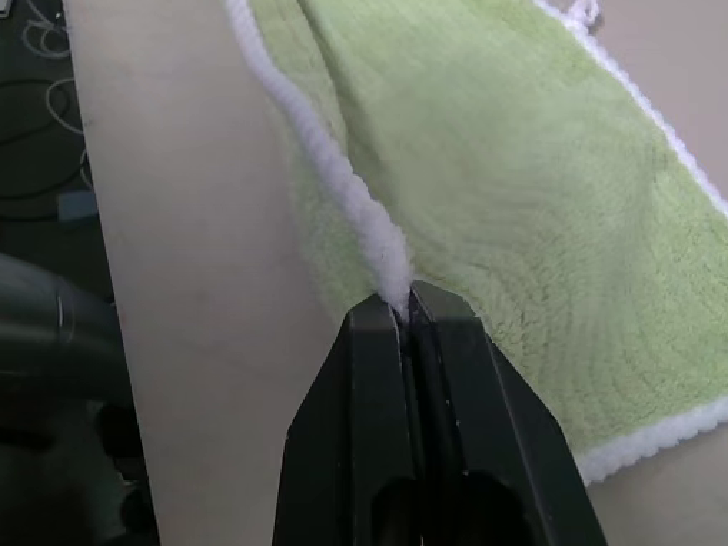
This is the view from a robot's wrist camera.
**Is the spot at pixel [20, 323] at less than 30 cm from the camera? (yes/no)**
No.

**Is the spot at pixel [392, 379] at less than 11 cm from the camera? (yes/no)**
Yes.

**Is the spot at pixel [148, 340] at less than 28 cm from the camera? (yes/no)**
Yes.

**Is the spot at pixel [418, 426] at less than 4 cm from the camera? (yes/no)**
No.

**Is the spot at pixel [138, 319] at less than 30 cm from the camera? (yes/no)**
Yes.

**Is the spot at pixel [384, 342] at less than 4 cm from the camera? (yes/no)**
No.

